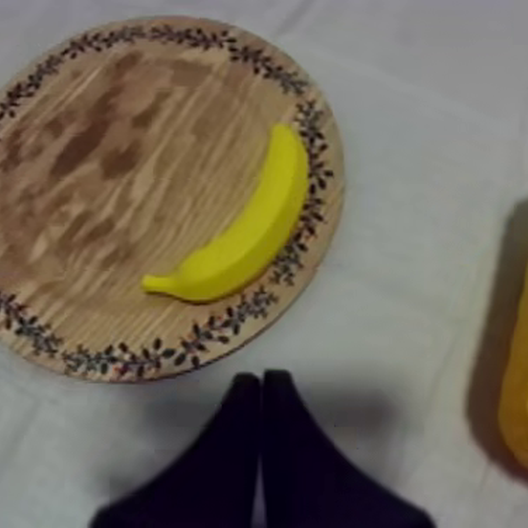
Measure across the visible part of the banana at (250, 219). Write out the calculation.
Physical size ≈ 12.5 cm
Opposite edges: (181, 300), (307, 154)
Size in pixels = sqrt((307 - 181)^2 + (300 - 154)^2) = 193 px
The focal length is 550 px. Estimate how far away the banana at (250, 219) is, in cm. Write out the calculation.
Depth = focal length * physical size / size in pixels = 550 * 12.5 / 193 = 35.6 cm
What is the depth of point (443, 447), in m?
0.332
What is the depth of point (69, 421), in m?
0.328
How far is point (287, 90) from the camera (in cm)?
40.6
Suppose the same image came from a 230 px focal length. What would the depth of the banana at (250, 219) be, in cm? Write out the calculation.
Depth = focal length * physical size / size in pixels = 230 * 12.5 / 193 = 14.9 cm
